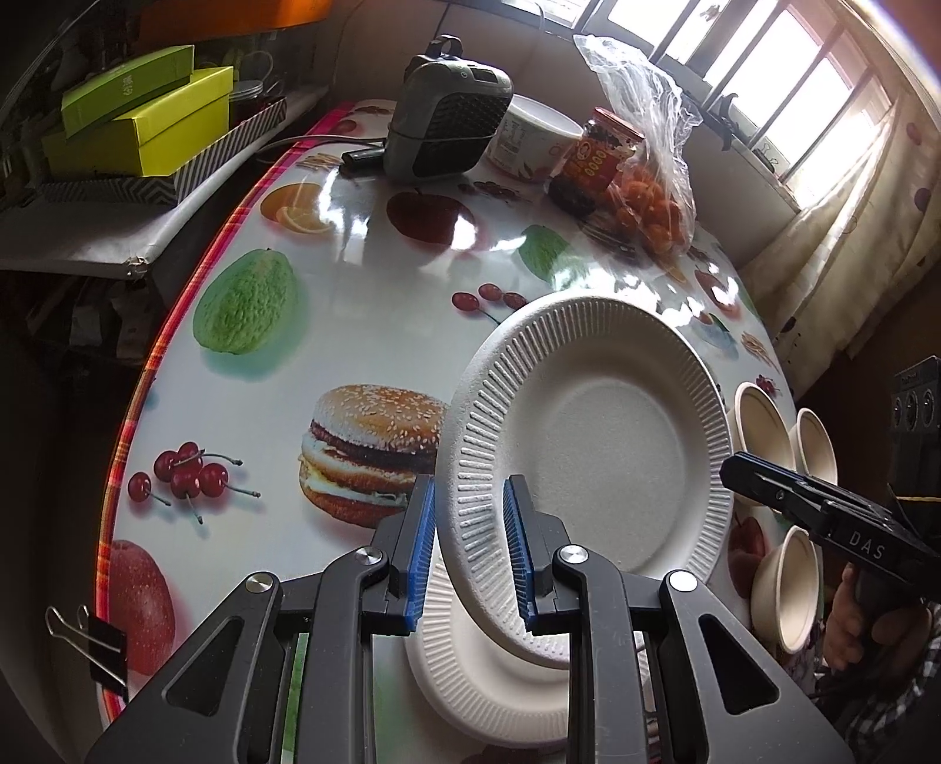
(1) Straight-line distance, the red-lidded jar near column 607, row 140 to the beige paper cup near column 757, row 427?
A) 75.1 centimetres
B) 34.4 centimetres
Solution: B
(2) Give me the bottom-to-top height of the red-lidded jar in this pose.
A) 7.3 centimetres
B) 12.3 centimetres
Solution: B
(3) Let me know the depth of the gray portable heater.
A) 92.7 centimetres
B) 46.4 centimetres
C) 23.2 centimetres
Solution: C
